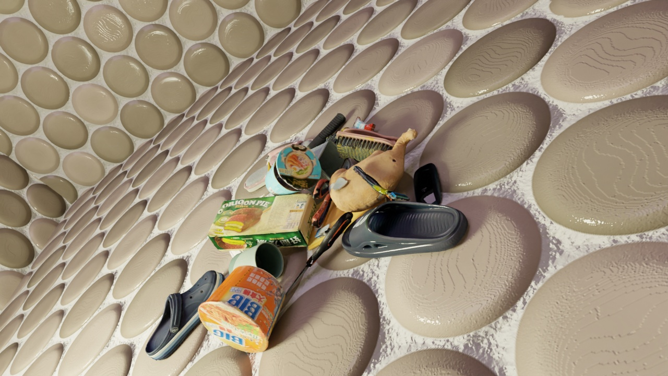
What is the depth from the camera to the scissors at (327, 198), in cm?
108.4
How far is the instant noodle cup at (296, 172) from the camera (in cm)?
113.1
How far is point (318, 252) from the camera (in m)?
0.979
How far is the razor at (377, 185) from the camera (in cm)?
92.5
